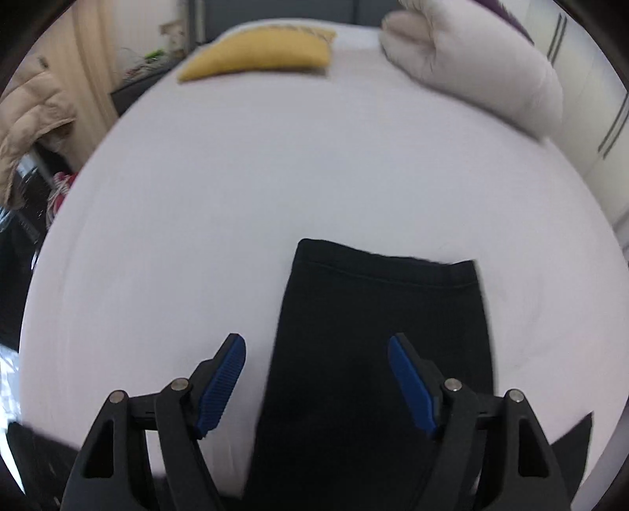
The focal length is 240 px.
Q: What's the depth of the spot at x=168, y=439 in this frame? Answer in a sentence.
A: The camera is 46 mm from the spot at x=168, y=439.
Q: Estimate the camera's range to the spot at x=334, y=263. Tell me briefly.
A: Looks like 192 mm.
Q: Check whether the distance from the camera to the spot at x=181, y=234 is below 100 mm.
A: no
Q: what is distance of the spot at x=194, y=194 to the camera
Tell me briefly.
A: 219 mm.
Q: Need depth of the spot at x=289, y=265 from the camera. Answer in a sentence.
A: That's 192 mm.
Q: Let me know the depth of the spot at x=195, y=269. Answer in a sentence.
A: It's about 190 mm away.
